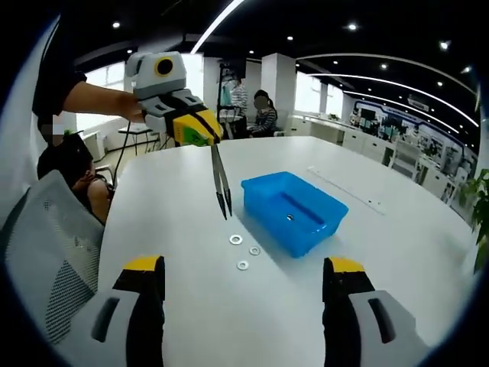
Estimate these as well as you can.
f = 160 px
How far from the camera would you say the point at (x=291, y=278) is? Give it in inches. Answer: 7.0
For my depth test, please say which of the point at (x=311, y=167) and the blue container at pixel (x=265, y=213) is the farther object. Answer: point at (x=311, y=167)
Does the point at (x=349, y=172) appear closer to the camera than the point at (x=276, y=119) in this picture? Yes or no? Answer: yes
